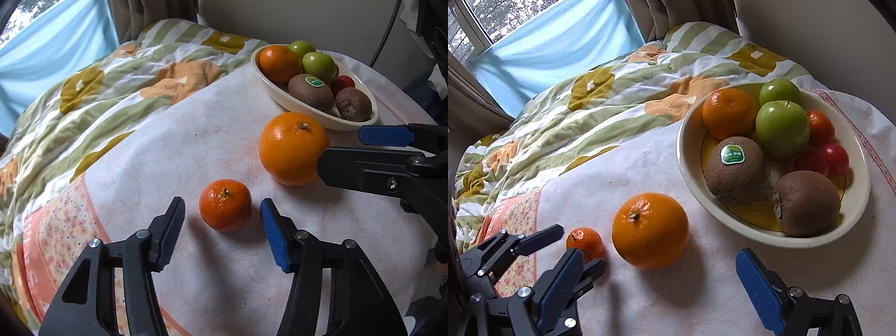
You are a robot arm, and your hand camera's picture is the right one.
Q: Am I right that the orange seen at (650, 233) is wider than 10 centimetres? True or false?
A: False.
